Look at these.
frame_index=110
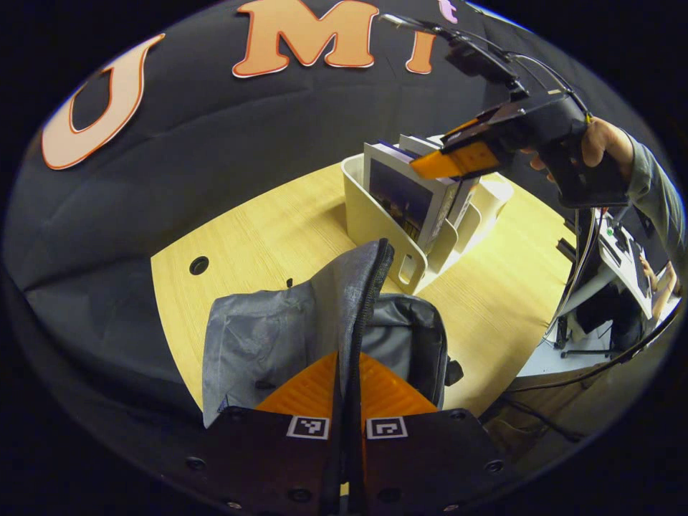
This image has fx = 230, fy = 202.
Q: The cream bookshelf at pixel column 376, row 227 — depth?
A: 38 cm
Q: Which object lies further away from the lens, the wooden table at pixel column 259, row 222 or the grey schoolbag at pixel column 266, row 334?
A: The wooden table
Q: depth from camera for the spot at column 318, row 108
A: 48 cm
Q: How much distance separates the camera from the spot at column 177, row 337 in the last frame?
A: 36 cm
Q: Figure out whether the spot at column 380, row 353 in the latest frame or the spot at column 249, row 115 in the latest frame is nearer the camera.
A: The spot at column 380, row 353 in the latest frame
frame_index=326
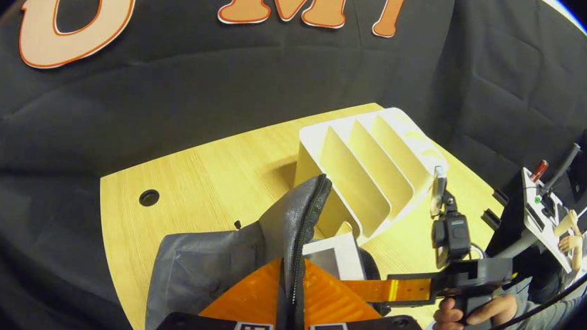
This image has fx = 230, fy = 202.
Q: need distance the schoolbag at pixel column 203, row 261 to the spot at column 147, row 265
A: 15 cm
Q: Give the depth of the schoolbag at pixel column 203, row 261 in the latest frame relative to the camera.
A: 35 cm
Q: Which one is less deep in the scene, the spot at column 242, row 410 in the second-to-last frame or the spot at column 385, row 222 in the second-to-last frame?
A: The spot at column 242, row 410 in the second-to-last frame
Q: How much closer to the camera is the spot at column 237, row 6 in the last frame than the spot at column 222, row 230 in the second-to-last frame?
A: 17 cm
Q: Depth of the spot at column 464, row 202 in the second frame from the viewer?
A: 55 cm
